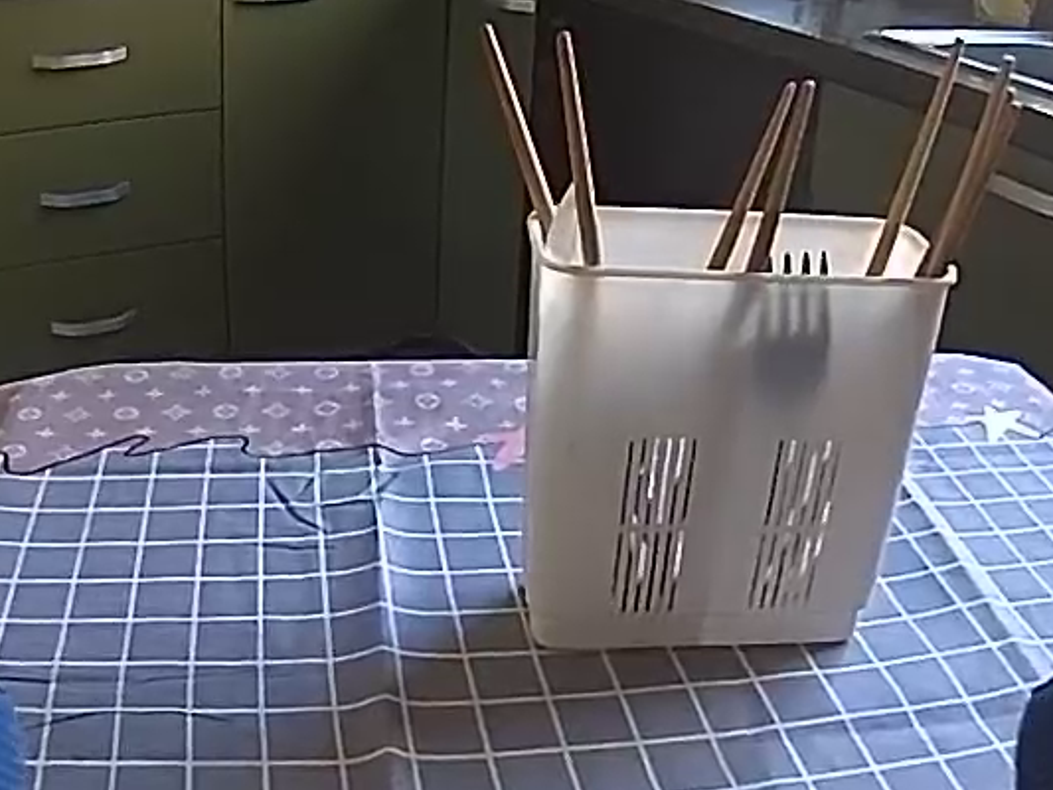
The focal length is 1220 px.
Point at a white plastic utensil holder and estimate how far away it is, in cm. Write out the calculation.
Position in the image: (731, 427)
Edge pixels: (528, 425), (909, 439)
Size in pixels = sqrt((909 - 528)^2 + (439 - 425)^2) = 381 px
True size: about 13.5 cm
Distance = focal length * true size / size in pixels = 1220 * 13.5 / 381 = 43.2 cm
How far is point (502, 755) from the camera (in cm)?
39.4
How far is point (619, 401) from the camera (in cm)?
39.8
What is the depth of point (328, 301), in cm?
210.5
